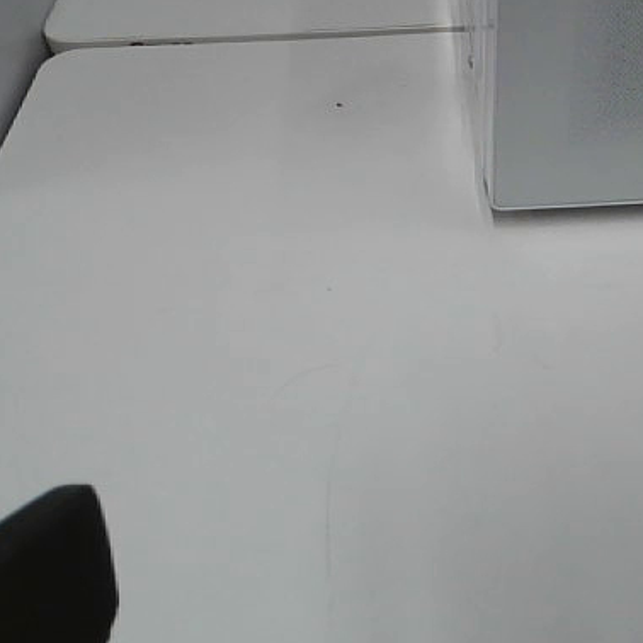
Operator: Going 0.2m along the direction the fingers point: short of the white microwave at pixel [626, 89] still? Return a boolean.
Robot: True
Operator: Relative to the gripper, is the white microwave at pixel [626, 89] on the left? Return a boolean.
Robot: False
